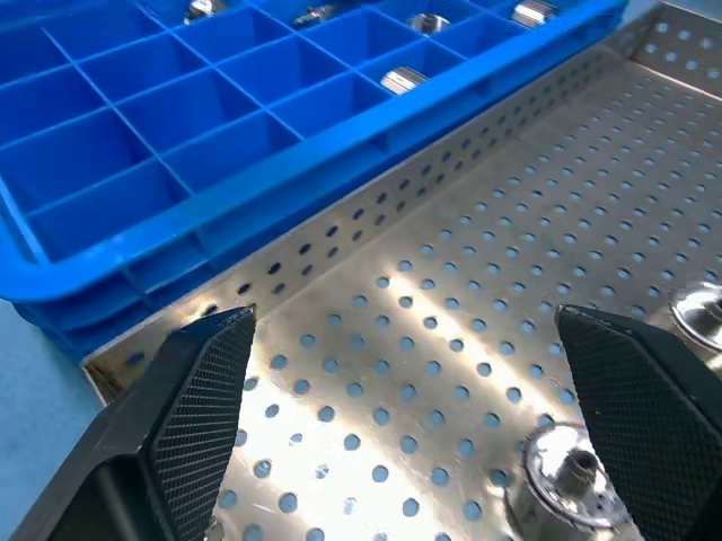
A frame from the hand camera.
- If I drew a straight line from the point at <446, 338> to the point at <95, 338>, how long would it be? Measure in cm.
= 14.5
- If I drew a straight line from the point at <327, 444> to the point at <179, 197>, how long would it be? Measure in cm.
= 12.9
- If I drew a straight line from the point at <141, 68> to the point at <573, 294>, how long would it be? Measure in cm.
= 27.7
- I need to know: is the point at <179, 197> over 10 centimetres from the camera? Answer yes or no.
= yes
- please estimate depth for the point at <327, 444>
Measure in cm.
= 17.7
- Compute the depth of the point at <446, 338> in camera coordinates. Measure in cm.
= 20.6
